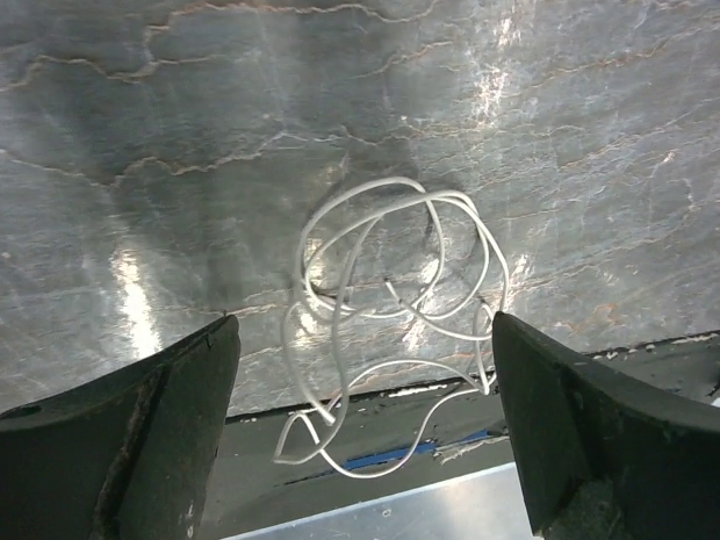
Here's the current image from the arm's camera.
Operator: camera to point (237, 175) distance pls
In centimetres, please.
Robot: around 12 cm
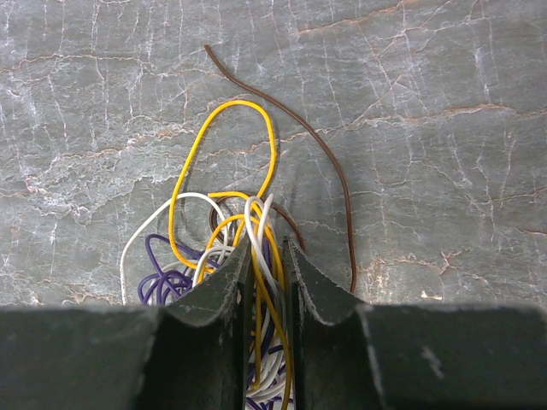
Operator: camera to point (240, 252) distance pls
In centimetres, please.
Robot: around 12 cm
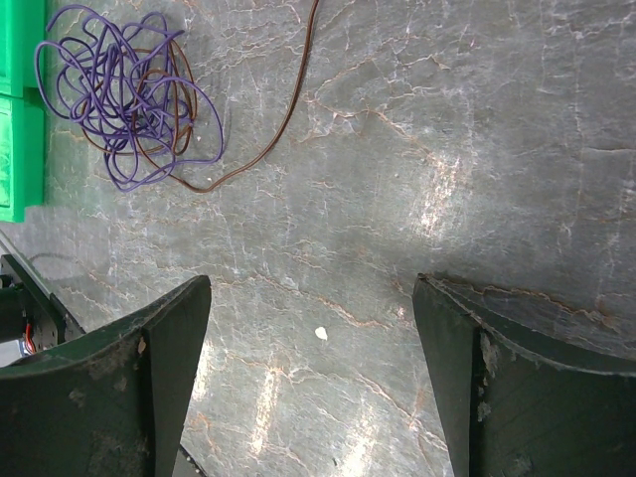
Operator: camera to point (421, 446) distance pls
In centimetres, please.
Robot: around 16 cm
